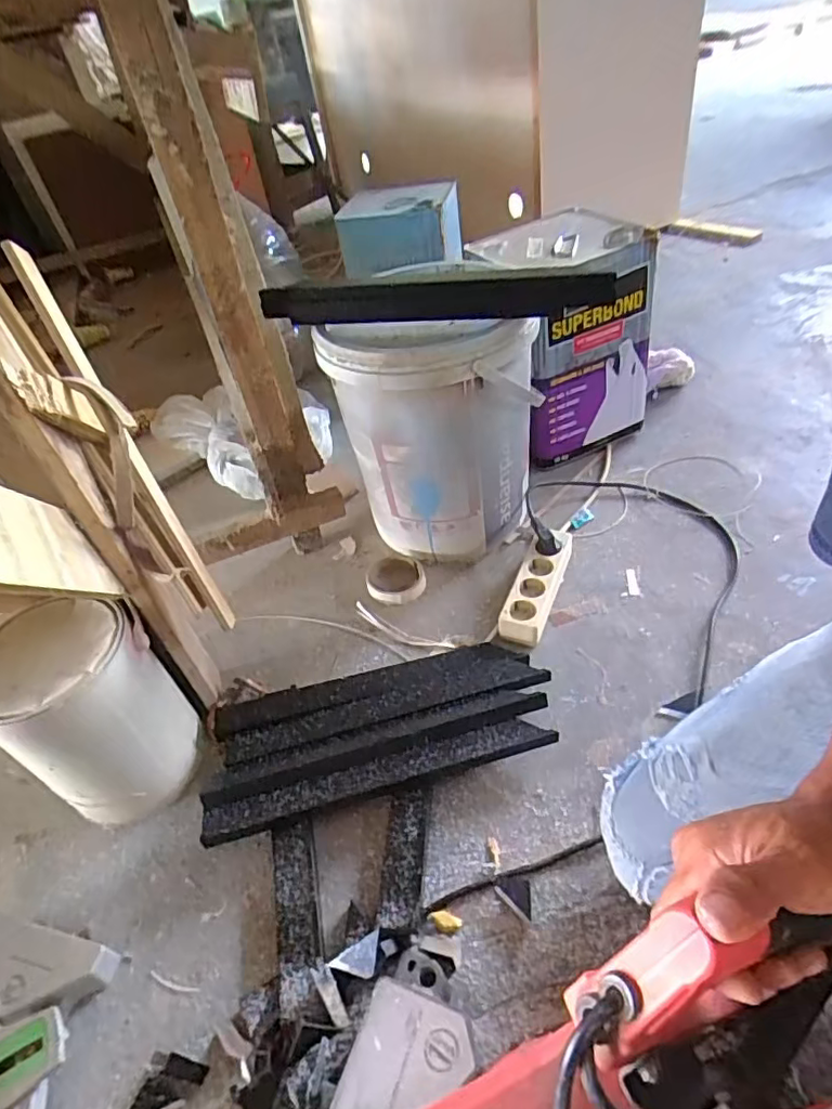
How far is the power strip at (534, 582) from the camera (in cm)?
91.1
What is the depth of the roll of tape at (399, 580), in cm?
98.3
